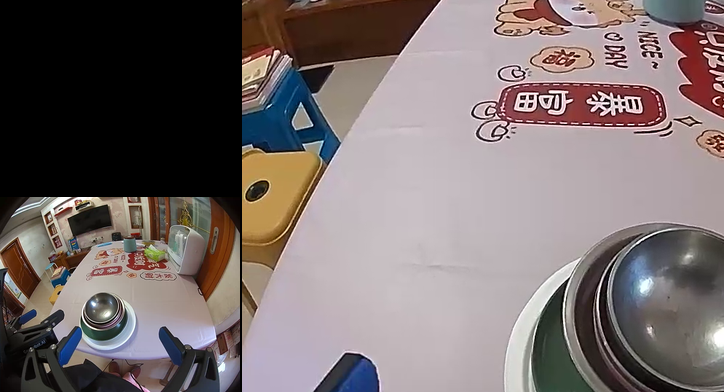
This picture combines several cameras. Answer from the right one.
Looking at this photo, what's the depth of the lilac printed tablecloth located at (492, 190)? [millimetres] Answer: ~463 millimetres
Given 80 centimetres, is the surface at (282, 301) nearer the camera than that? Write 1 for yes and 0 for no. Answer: 1
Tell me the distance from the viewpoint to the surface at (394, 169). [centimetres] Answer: ~50.7 centimetres
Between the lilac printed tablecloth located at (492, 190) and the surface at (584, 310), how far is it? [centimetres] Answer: ~22.2 centimetres
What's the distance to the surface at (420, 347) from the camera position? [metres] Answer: ~0.350 metres
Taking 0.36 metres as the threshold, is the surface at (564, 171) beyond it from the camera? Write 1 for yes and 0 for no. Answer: 1
